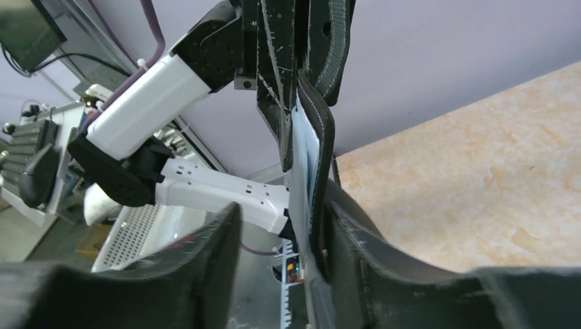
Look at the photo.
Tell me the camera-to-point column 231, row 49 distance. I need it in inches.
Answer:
10.6
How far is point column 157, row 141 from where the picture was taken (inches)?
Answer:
17.0
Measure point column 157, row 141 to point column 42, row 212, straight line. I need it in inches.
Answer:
8.0
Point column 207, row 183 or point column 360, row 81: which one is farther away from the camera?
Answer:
point column 360, row 81
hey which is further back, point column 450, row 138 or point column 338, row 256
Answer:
point column 450, row 138
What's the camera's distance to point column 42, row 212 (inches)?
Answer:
17.1
